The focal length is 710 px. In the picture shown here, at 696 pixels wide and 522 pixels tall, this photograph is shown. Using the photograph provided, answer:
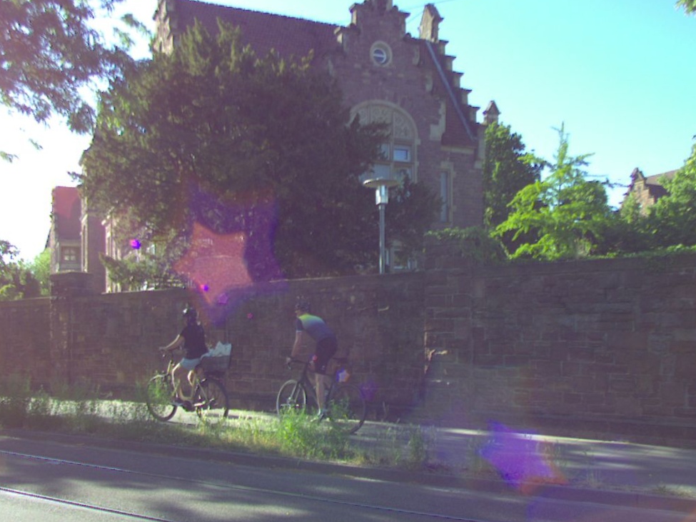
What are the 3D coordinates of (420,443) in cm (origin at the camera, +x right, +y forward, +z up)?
(89, 887, -222)

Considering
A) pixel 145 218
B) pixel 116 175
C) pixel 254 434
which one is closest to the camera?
pixel 254 434

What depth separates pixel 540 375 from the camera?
9.93m

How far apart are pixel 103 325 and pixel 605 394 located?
10.2 metres

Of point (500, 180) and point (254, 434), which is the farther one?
point (500, 180)

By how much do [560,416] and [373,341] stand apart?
302 centimetres

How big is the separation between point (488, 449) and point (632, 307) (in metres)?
2.59

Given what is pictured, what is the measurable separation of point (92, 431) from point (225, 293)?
12.4 feet

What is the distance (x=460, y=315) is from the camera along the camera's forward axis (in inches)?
412

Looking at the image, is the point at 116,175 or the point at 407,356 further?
the point at 116,175

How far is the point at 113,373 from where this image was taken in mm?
14704

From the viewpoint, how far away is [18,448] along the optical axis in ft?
31.2

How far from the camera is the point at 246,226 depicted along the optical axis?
21.4m

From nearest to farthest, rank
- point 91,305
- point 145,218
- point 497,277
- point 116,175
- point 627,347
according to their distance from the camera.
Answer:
point 627,347, point 497,277, point 91,305, point 116,175, point 145,218

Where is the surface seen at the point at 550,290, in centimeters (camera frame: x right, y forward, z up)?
(269, 995, -40)

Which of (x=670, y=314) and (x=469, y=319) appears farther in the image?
(x=469, y=319)

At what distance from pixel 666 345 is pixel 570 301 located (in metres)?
1.25

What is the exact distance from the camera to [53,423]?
10.6 metres

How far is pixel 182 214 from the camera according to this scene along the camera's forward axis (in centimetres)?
1804

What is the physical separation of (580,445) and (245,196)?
11.1m

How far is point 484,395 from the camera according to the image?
10346mm

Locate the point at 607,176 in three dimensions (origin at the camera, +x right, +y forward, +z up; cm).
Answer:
(1659, 4878, 523)

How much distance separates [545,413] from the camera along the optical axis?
386 inches
